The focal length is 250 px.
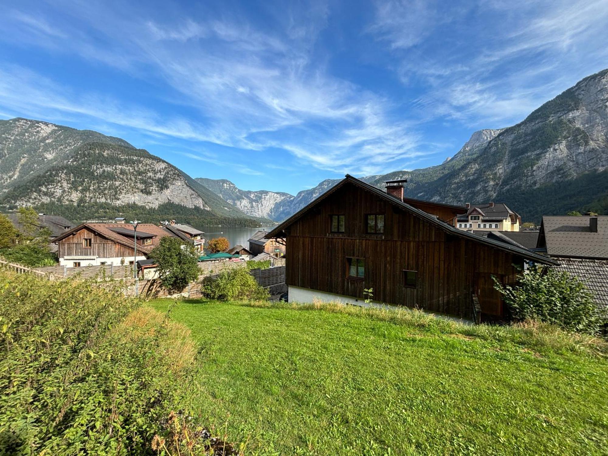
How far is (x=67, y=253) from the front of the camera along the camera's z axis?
31.6 meters

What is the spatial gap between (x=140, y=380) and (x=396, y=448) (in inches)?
129

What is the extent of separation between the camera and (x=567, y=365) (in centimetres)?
527

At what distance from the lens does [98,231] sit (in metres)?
31.4

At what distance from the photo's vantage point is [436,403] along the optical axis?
4.05 meters

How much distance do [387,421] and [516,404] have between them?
7.30 feet

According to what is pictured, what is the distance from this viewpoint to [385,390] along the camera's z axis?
445cm

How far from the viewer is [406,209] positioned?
468 inches

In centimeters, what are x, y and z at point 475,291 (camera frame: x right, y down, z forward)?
(742, 276, 1071)

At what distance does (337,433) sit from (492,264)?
10303 millimetres

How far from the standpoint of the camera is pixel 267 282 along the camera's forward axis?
74.8 feet

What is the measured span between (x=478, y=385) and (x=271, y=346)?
15.1 ft

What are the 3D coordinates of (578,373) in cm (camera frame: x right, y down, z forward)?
(548, 291, 496)

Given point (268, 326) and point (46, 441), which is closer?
point (46, 441)

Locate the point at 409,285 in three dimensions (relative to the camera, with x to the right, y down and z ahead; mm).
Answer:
(5281, 2912, 12484)

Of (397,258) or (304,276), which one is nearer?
(397,258)

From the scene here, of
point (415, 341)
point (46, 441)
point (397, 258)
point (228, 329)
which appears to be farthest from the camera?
point (397, 258)

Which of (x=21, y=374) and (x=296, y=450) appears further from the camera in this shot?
(x=296, y=450)

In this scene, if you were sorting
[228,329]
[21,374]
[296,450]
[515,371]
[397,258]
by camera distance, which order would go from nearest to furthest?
[21,374], [296,450], [515,371], [228,329], [397,258]

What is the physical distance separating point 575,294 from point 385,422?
808 centimetres

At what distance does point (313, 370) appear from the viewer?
5242 mm

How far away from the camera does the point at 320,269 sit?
616 inches

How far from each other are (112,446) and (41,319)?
2.65 metres
